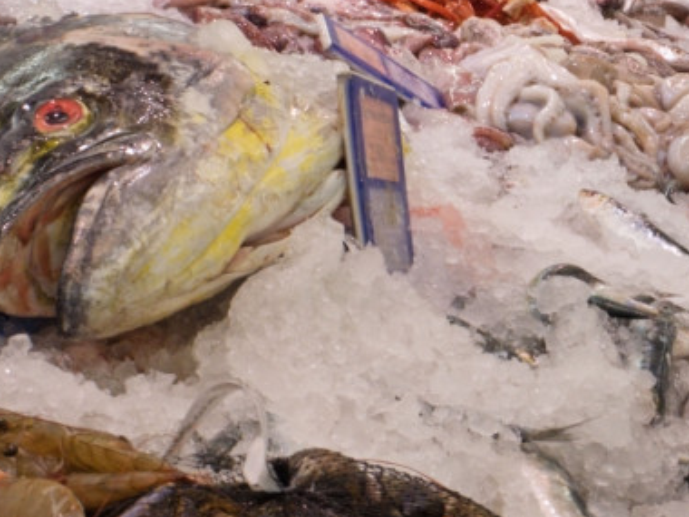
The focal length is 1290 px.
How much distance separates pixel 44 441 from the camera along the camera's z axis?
132cm

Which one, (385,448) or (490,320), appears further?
(490,320)

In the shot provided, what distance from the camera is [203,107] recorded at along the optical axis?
1921 millimetres

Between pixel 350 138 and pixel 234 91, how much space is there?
0.86ft

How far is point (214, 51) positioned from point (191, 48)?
0.04 metres

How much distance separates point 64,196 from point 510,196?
1.24 m

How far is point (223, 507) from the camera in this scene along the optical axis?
4.06 feet

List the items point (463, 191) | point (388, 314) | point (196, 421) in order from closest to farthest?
1. point (196, 421)
2. point (388, 314)
3. point (463, 191)

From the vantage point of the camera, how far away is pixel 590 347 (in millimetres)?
2008

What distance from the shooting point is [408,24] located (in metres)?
3.83

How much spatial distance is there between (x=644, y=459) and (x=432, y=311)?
1.68ft

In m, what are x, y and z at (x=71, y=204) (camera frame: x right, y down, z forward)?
(-0.38, -0.08, 1.83)

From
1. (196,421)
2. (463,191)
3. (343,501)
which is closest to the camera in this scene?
(343,501)

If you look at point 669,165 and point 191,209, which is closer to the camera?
point 191,209

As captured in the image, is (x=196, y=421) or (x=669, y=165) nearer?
(x=196, y=421)

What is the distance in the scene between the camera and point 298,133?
2057mm

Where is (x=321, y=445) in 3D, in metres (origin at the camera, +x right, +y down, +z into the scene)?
(-0.03, 0.23, 1.64)

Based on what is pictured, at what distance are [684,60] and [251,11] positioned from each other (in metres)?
1.48

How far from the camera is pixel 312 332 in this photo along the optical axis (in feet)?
6.45

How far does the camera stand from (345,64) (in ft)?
8.73

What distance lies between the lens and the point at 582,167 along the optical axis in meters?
3.04

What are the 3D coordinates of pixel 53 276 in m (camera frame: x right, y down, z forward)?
(-0.41, 0.02, 1.86)

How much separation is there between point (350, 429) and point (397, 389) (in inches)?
6.0
